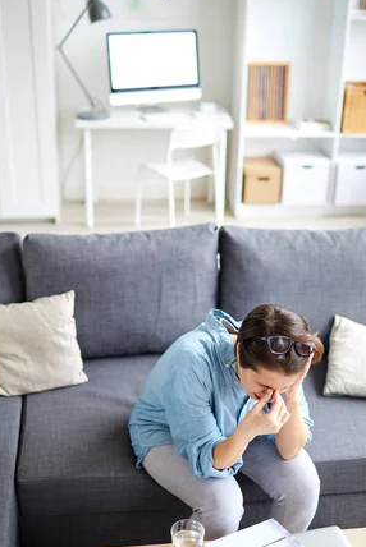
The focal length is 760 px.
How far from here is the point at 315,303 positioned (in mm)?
2523

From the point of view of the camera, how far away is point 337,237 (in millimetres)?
2601

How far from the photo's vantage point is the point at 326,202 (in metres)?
5.05

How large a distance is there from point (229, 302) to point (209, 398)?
2.16 ft

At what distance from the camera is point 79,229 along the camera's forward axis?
4718mm

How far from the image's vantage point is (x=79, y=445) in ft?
6.90

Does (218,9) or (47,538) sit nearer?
(47,538)

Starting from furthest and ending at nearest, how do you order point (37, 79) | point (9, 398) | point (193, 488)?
point (37, 79)
point (9, 398)
point (193, 488)

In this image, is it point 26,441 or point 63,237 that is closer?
point 26,441

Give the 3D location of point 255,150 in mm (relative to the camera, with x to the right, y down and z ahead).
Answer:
(498, -848, 5227)

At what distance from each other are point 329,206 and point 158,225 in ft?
3.82

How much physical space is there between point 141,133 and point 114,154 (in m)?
0.23

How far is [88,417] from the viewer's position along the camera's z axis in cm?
222

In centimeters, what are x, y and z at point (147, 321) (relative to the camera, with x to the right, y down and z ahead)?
(-12, 16, 249)

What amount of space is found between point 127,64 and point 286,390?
3254 millimetres

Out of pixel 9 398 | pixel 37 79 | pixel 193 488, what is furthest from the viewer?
pixel 37 79

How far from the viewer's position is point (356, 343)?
243cm

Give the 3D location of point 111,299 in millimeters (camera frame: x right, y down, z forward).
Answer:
(-231, 86, 2458)

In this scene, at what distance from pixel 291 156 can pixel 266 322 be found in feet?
11.1

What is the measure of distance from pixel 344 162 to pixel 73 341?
304cm

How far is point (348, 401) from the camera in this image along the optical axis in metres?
2.35

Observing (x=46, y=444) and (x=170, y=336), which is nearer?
(x=46, y=444)

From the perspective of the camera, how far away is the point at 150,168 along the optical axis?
450 centimetres
